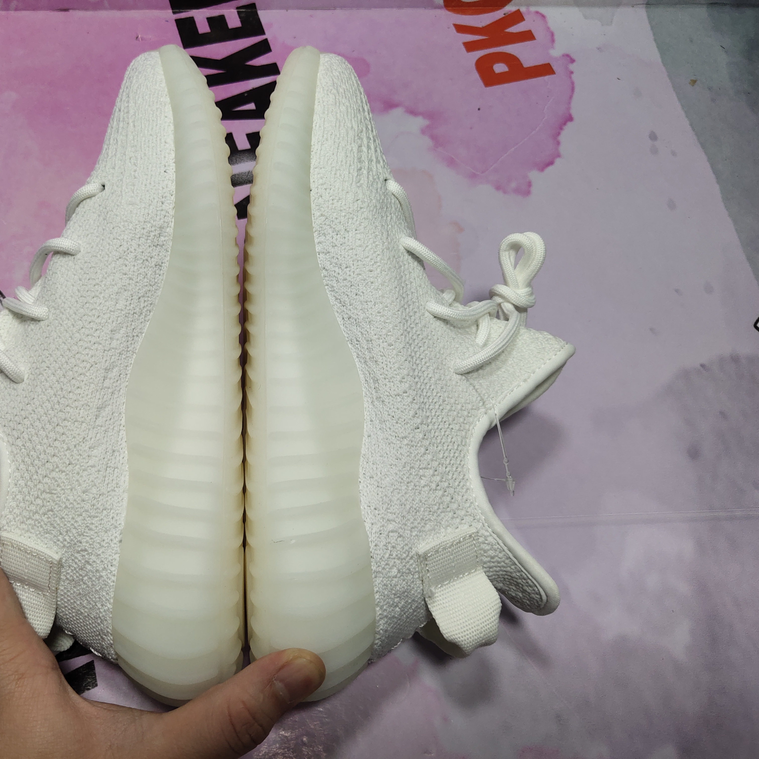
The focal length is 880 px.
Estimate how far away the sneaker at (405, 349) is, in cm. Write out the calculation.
Edges: (330, 54), (330, 695)
Real size parallel to the image plane ≈ 27.4 cm
Apparent size = 695 - 54 = 641 px
Distance = focal length × real size / apparent size = 880 × 27.4 / 641 = 37.6 cm
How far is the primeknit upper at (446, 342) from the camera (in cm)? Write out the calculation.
Edges: (321, 53), (405, 639)
Real size parallel to the image plane ≈ 25.5 cm
Apparent size = √((405 - 321)² + (639 - 53)²) = 592 px
Distance = focal length × real size / apparent size = 880 × 25.5 / 592 = 37.9 cm
